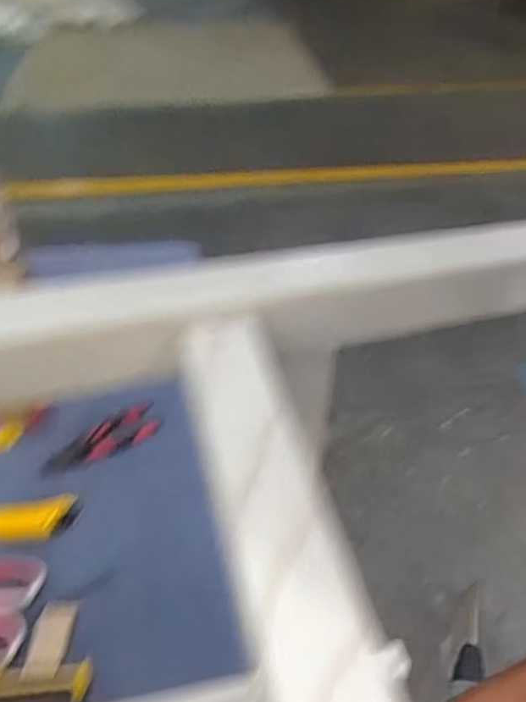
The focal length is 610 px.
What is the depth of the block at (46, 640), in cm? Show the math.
Edge pixels: (61, 601), (39, 677)
Actual span ≈ 8.1 cm
Apparent span = √((61 - 39)² + (677 - 601)²) = 79 px
Distance from the camera = focal length × actual span / apparent span = 610 × 8.1 / 79 = 62.5 cm
